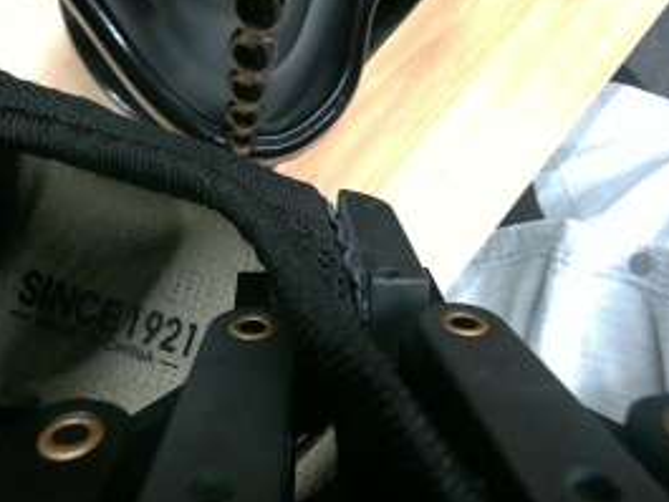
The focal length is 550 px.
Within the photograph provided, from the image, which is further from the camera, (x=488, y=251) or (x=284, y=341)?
(x=488, y=251)

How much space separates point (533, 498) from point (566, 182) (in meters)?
0.472

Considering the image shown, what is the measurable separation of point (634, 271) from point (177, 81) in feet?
1.098

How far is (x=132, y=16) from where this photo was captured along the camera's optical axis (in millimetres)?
247

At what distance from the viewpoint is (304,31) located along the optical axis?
0.291m

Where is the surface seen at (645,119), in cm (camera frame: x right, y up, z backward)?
(26.6, 11.3, -49.3)

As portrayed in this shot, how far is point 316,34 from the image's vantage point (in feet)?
0.955

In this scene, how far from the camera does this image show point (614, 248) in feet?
1.350

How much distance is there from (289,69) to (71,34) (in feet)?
0.580

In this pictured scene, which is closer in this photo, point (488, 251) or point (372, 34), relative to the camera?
point (372, 34)

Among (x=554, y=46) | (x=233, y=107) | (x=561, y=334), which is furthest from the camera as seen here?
(x=554, y=46)

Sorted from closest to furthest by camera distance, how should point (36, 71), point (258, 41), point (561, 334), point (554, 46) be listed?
1. point (258, 41)
2. point (36, 71)
3. point (561, 334)
4. point (554, 46)

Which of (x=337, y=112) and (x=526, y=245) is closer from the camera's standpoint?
(x=337, y=112)

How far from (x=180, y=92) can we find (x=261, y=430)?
233mm

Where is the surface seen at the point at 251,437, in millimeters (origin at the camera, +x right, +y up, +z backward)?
(-9, -20, -59)

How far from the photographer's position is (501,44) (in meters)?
0.429

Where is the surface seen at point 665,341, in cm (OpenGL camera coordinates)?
(21.1, -5.8, -36.8)

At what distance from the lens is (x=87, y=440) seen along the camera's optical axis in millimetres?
60

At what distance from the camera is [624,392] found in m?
0.385

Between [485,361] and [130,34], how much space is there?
0.236 meters

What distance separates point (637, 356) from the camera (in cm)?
38.2

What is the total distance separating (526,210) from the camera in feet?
1.548

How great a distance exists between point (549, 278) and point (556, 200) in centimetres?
8.9
